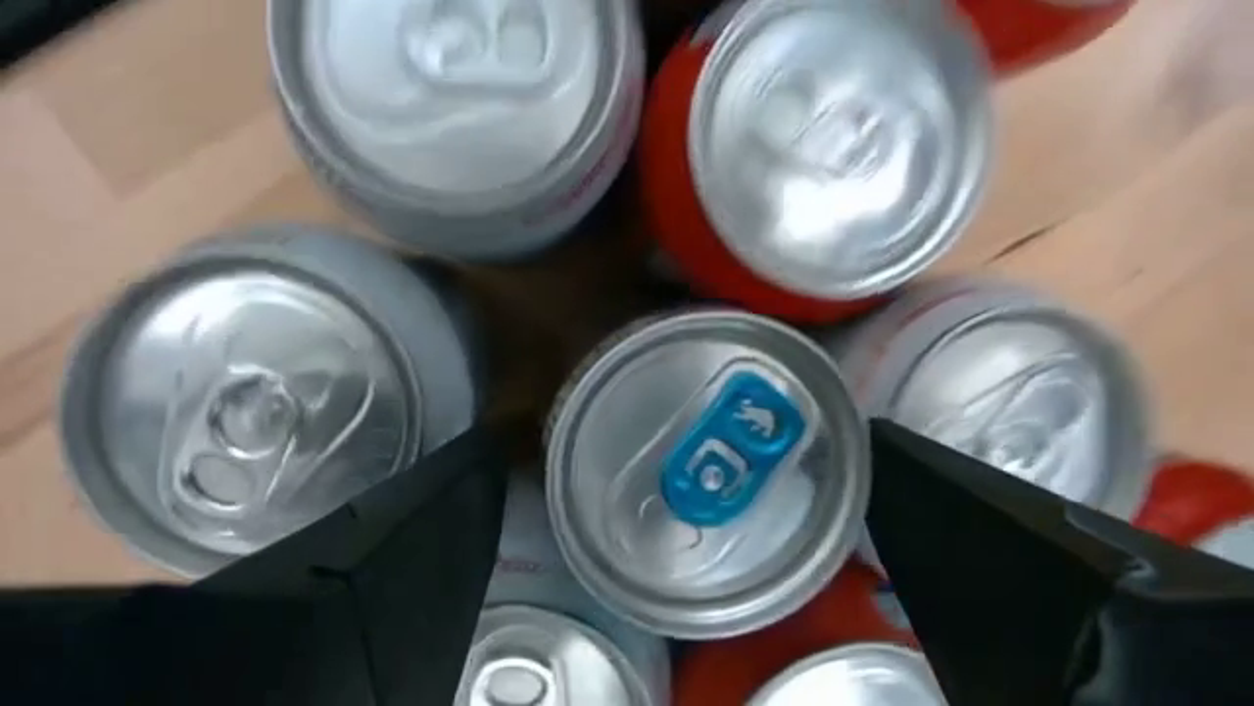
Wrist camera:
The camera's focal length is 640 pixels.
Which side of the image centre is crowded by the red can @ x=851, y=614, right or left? right
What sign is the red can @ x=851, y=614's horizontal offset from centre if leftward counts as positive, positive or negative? negative
